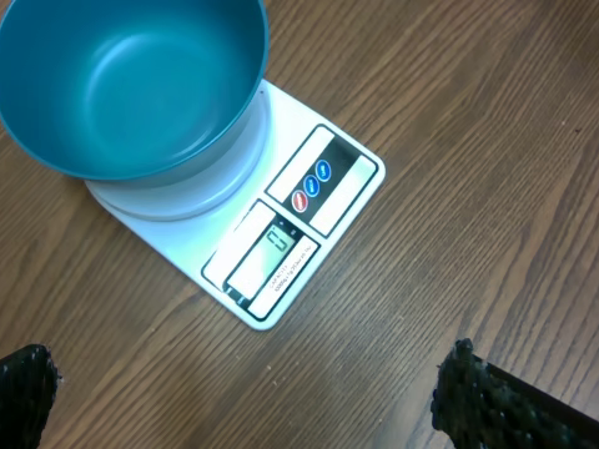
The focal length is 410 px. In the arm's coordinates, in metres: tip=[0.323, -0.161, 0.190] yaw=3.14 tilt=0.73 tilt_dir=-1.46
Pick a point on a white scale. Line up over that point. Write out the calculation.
White scale: pixel (246, 223)
Where the gripper would land: (278, 349)
Error right in the picture ≈ -0.021 m
Error up in the picture ≈ 0.085 m
Picture right, in the arm's axes = (cos(yaw), sin(yaw)) = (cos(3.14), sin(3.14)) = (-1.000, 0.002)
Picture up, in the arm's axes = (-sin(yaw), cos(yaw)) = (-0.002, -1.000)
Move = error right × picture right + error up × picture up = -0.021 × (-1.000, 0.002) + 0.085 × (-0.002, -1.000) = (0.021, -0.085) m
Target = tip + move = (0.323, -0.161) + (0.021, -0.085) = (0.344, -0.246) m
Length of the move = √(0.021² + (-0.085)²) = 0.088 m
Lined up before the move (within 0.02 m)? 0.088 ≥ 0.02, so no
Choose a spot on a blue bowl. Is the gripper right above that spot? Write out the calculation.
Blue bowl: pixel (127, 76)
Where the gripper would land: (278, 349)
Error right in the picture ≈ -0.106 m
Error up in the picture ≈ 0.191 m
Picture right, in the arm's axes = (cos(yaw), sin(yaw)) = (cos(3.14), sin(3.14)) = (-1.000, 0.002)
Picture up, in the arm's axes = (-sin(yaw), cos(yaw)) = (-0.002, -1.000)
Move = error right × picture right + error up × picture up = -0.106 × (-1.000, 0.002) + 0.191 × (-0.002, -1.000) = (0.106, -0.191) m
Target = tip + move = (0.323, -0.161) + (0.106, -0.191) = (0.429, -0.352) m
Length of the move = √(0.106² + (-0.191)²) = 0.218 m
Lined up (within 0.02 m)? 0.218 ≥ 0.02, so no
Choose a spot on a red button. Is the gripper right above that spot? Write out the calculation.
Red button: pixel (298, 197)
Where the gripper would land: (278, 349)
Error right in the picture ≈ 0.016 m
Error up in the picture ≈ 0.104 m
Picture right, in the arm's axes = (cos(yaw), sin(yaw)) = (cos(3.14), sin(3.14)) = (-1.000, 0.002)
Picture up, in the arm's axes = (-sin(yaw), cos(yaw)) = (-0.002, -1.000)
Move = error right × picture right + error up × picture up = 0.016 × (-1.000, 0.002) + 0.104 × (-0.002, -1.000) = (-0.016, -0.104) m
Target = tip + move = (0.323, -0.161) + (-0.016, -0.104) = (0.307, -0.265) m
Length of the move = √((-0.016)² + (-0.104)²) = 0.105 m
Lined up (within 0.02 m)? 0.105 ≥ 0.02, so no
